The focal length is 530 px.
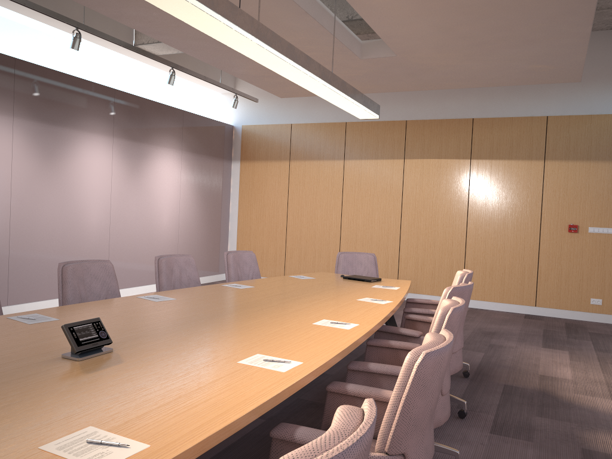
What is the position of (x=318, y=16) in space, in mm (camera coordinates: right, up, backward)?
(115, 1900, -4725)

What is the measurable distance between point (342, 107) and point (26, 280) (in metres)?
4.41

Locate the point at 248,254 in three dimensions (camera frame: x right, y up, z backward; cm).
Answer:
(-62, -27, -575)

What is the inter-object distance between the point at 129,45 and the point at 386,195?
4.81 metres

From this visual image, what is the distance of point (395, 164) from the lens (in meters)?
9.04

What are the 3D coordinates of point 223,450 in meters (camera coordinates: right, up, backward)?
(-0.48, -1.28, -3.07)

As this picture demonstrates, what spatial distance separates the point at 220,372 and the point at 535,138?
741 cm

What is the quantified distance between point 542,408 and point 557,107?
5.47 m

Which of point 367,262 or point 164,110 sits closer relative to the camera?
point 367,262

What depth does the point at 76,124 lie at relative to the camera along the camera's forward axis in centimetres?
702

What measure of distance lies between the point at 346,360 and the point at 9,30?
5.59 m

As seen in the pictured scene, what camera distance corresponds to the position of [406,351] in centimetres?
325

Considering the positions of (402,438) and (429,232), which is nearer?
(402,438)

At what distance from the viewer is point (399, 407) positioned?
1778mm

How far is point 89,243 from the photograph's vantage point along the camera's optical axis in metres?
7.33

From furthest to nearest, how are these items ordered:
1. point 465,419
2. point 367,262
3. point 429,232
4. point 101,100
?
point 429,232 → point 101,100 → point 367,262 → point 465,419

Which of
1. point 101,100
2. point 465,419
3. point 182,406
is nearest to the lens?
point 182,406

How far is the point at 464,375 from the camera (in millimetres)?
4701

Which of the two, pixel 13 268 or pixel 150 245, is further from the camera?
pixel 150 245

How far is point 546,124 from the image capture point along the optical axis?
317 inches

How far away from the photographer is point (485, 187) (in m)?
8.43

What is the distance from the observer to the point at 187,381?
1961 mm

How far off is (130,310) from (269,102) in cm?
744
